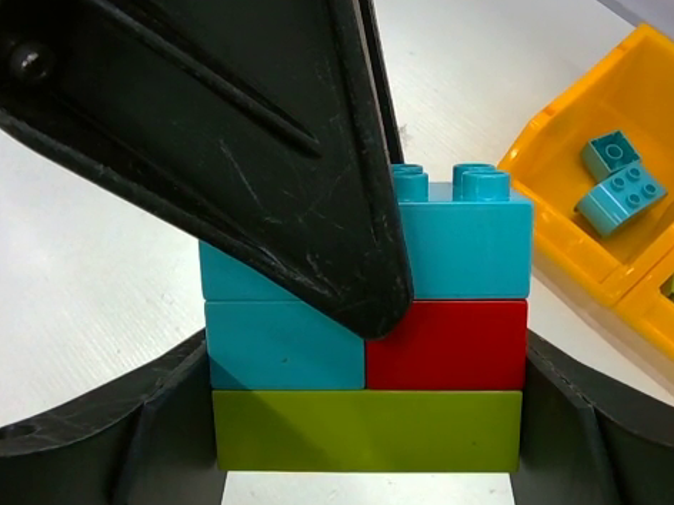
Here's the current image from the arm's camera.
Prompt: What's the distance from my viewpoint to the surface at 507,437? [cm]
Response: 11.3

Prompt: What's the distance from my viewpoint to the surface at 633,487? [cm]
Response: 6.5

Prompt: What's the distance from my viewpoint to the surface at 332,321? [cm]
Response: 11.0

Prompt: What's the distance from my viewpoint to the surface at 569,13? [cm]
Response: 51.6

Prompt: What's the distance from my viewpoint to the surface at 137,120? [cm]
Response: 9.5

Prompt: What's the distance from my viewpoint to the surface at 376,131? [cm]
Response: 9.3

